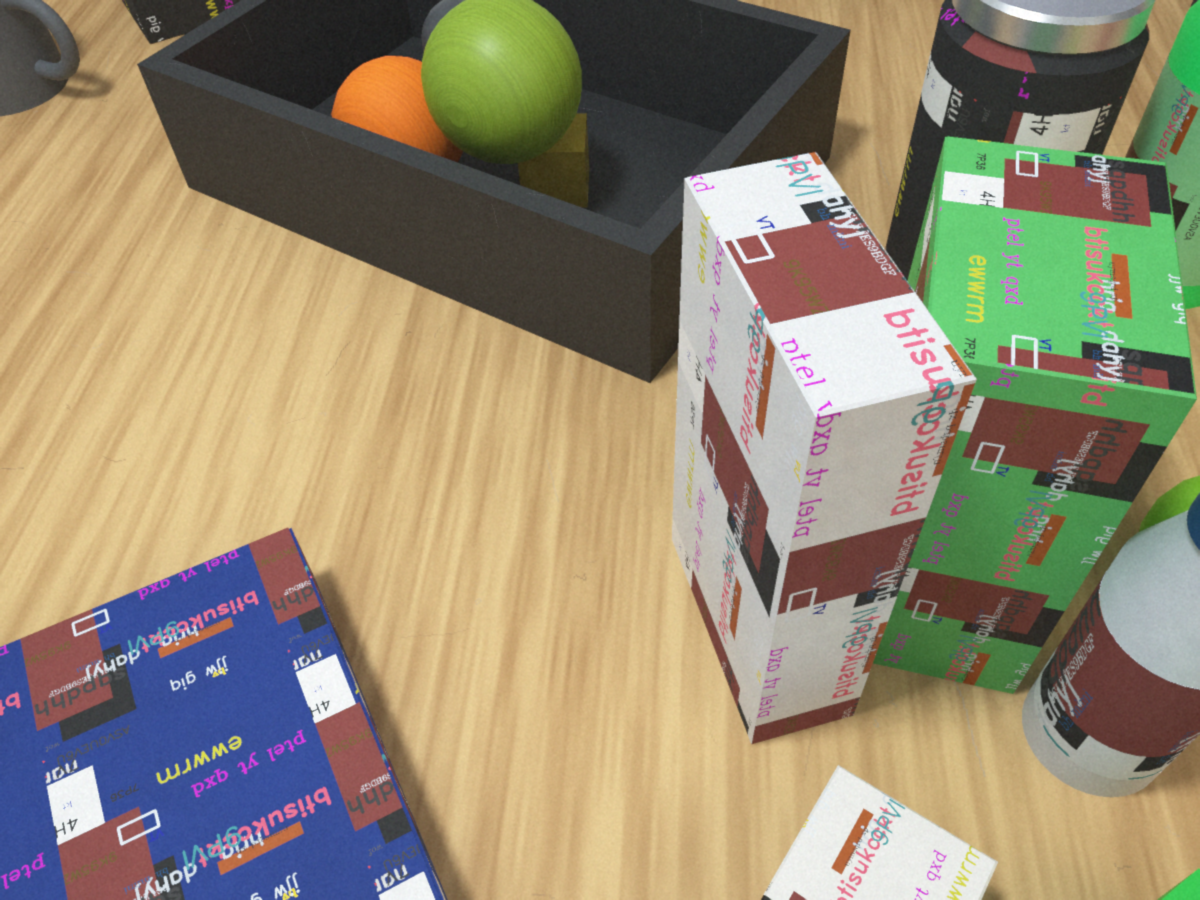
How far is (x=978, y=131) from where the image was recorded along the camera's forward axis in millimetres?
412

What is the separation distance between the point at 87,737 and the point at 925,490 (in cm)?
26.9

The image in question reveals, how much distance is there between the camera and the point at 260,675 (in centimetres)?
33.8

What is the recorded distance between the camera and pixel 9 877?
0.299 meters

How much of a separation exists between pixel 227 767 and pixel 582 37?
0.447 metres

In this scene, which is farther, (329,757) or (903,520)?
(329,757)

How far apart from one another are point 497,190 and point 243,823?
0.267 m

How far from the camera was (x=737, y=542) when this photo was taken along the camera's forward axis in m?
0.308

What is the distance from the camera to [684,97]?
1.901 ft

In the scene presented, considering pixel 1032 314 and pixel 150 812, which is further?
pixel 150 812

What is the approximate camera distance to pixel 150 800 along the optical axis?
0.312 meters

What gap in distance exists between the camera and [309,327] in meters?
0.495

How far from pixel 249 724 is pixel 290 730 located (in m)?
0.014

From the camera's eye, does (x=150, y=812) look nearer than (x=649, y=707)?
Yes

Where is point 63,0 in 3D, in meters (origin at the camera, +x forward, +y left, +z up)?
(0.717, 0.379, 0.317)

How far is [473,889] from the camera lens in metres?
0.326

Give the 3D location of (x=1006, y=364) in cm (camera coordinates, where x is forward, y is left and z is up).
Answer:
(24.9, -10.0, 2.1)
